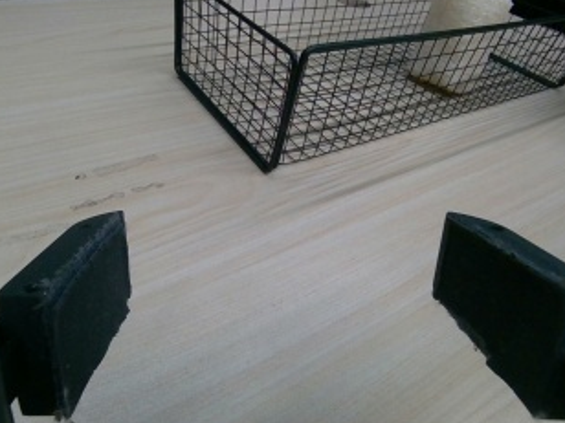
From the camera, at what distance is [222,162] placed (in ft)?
0.860

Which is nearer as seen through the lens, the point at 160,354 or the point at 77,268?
the point at 77,268

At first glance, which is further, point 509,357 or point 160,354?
point 160,354

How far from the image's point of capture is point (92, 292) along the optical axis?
74 millimetres

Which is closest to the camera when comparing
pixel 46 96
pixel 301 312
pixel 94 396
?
pixel 94 396

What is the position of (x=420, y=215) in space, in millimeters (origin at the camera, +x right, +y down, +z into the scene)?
(86, 2, 257)

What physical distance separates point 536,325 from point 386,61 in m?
0.397

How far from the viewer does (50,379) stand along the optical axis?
6.2cm

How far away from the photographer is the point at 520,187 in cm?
29.6

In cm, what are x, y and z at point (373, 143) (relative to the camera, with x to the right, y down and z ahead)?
(6.8, -5.1, 30.8)

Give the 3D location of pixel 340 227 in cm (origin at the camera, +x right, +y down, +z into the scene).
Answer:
(3.3, 1.0, 23.7)

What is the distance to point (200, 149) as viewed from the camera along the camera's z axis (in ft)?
0.879

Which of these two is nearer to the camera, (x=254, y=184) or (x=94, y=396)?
(x=94, y=396)

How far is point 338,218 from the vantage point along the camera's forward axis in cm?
24.3

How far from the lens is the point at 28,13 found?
382mm

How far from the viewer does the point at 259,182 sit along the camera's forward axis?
25.4cm

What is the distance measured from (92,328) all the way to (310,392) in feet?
0.378

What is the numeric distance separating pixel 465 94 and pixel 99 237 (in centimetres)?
39.5

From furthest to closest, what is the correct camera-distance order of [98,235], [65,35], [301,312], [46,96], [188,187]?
[65,35], [46,96], [188,187], [301,312], [98,235]

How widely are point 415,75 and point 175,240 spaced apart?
1.000 ft

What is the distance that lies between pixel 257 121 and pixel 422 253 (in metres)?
0.151

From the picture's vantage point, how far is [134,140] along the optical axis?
264mm

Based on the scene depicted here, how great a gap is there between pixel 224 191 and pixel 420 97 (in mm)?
228
